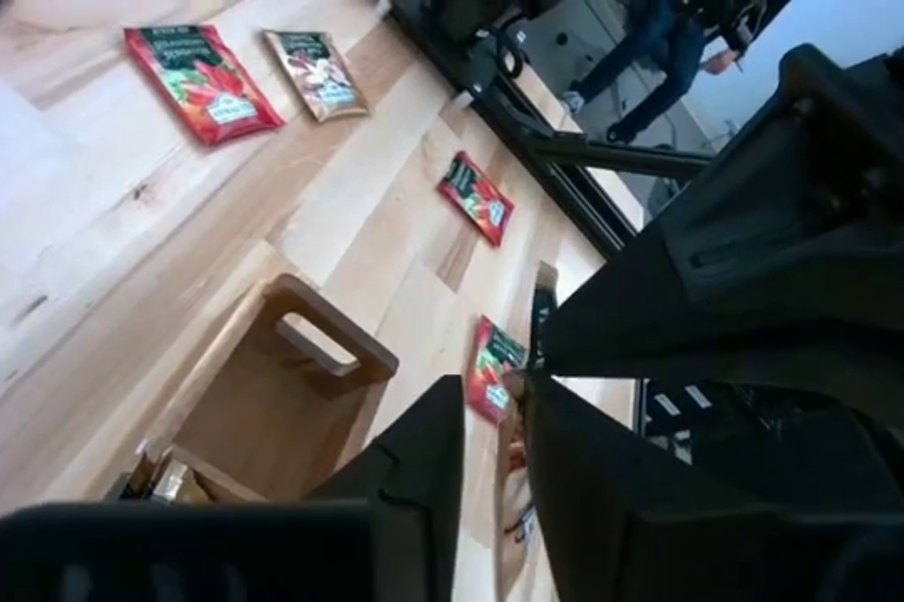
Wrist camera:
1. Looking at this frame, how far are the fingertips from the dark green label near (303, 44)? [centimeters] Just the number.
36.5
2. lateral delta fingertips to the red sachet near (184, 57)
[centimeters] Just the number. Count right as positive.
-16.3
3. In the approach direction, what's the distance between the fingertips and the red sachet near (184, 57)? [centimeters] Just the number.
24.5
